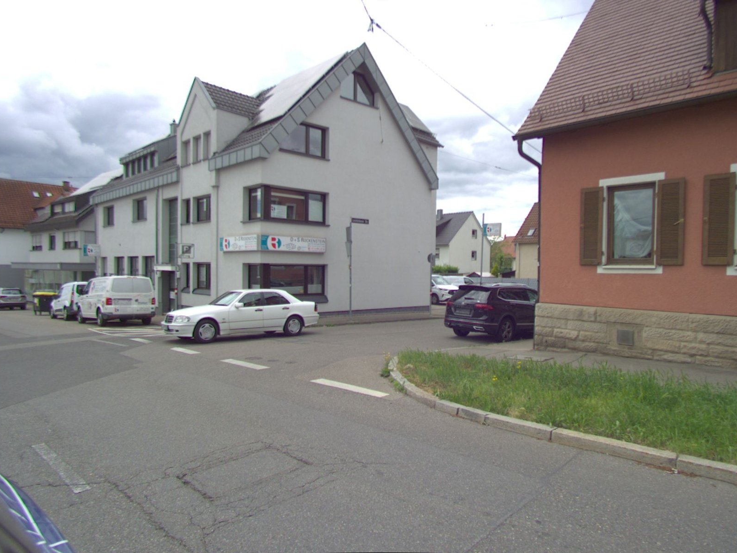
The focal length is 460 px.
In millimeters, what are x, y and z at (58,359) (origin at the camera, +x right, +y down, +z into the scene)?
(-6076, 1578, 9247)

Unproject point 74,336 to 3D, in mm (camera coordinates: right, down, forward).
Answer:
(-8451, 1673, 13566)

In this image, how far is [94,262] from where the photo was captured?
106 feet

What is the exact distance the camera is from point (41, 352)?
10101 mm

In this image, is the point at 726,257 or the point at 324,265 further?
the point at 324,265

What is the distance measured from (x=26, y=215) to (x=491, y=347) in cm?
5794

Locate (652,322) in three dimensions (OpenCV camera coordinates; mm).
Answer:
(5185, 819, 8188)

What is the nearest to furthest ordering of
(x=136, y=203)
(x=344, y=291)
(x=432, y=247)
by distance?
(x=344, y=291) → (x=432, y=247) → (x=136, y=203)

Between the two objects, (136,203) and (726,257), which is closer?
(726,257)

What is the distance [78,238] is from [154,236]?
655 inches

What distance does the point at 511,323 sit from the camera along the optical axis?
42.9 ft

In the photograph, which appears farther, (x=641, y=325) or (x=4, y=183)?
(x=4, y=183)

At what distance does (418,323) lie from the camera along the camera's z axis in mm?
18447

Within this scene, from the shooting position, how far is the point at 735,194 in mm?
7292

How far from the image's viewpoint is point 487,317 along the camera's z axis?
1247 centimetres

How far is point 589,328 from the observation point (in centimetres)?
897

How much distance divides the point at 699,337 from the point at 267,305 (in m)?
10.4

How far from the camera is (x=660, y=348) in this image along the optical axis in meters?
8.09

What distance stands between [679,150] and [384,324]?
1205 cm

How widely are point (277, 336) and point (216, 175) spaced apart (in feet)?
32.4

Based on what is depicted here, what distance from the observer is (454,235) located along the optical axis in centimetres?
5459

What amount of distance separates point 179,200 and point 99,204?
42.3 feet

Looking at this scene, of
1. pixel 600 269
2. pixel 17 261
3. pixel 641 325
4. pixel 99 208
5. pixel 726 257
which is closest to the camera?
pixel 726 257
